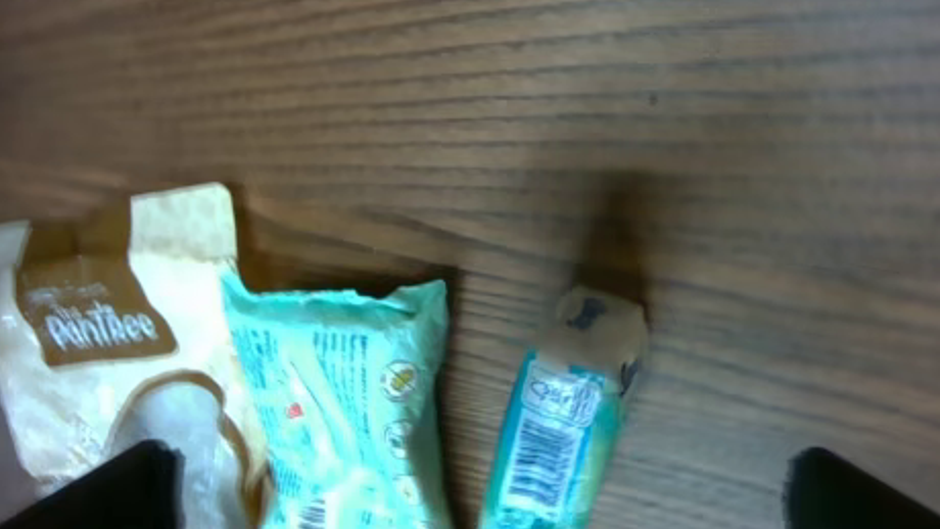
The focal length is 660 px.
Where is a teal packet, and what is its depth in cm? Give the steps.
Pixel: (562, 419)
Opposite edges: (505, 421), (609, 456)
Span in the image = √((609 - 505)² + (456 - 421)²) = 110 px
Real span ≈ 2.8 cm
Depth = focal length × real span / span in the image = 660 × 2.8 / 110 = 16.8 cm
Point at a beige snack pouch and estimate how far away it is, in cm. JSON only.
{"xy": [105, 327], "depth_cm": 26.5}
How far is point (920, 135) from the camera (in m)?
0.168
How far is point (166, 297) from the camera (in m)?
0.249
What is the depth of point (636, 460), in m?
0.218
